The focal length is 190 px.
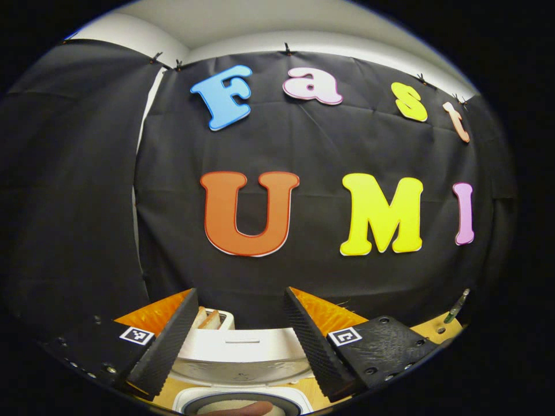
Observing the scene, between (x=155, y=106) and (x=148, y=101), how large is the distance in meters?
0.049

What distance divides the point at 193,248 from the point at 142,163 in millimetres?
388

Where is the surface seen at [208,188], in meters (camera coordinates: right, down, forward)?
(-0.215, -0.071, 0.548)

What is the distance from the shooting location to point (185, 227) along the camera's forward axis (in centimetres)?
52.9

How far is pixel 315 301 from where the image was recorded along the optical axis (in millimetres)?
119

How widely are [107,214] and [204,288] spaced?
0.421m

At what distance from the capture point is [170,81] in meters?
0.528

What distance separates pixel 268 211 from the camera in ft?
1.777

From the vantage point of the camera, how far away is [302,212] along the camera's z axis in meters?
0.539

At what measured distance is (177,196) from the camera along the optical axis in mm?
534

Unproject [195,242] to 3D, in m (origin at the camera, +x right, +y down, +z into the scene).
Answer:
(-0.252, 0.125, 0.525)

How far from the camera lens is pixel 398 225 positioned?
52.3 cm

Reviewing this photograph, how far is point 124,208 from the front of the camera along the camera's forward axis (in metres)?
0.448

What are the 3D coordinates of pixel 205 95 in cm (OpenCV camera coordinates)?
(-25.5, -50.4, 54.9)

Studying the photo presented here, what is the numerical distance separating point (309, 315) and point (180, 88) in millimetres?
891

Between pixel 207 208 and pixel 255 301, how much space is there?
1.219 ft

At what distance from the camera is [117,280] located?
0.389m

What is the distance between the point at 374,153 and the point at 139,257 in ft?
2.966
